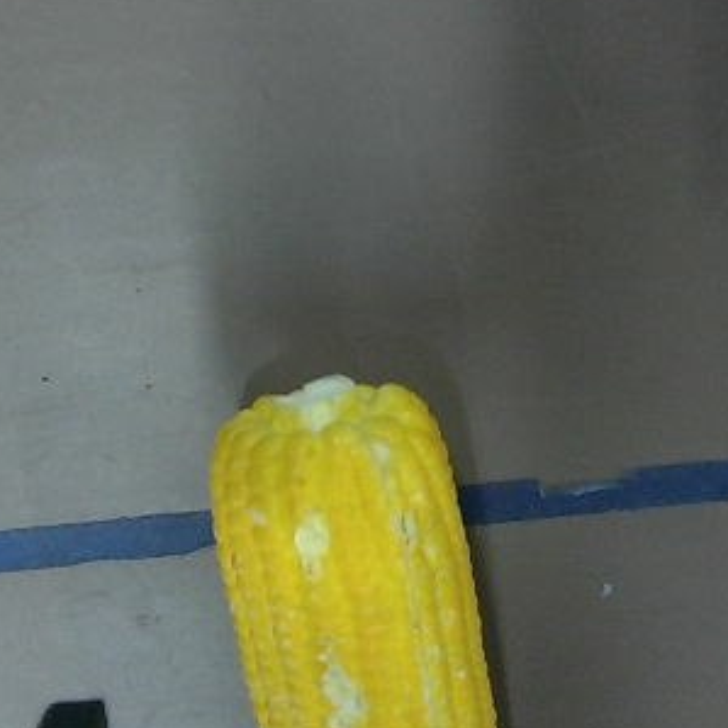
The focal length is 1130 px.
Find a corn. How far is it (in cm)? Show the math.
Position in the image: (342, 551)
Edge pixels: (244, 672), (478, 625)
Size in the image = √((478 - 244)² + (672 - 625)²) = 239 px
Actual size ≈ 4.8 cm
Depth = focal length × actual size / size in the image = 1130 × 4.8 / 239 = 22.7 cm
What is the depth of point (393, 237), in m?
0.255
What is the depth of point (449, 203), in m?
0.254
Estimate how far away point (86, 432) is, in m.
0.259
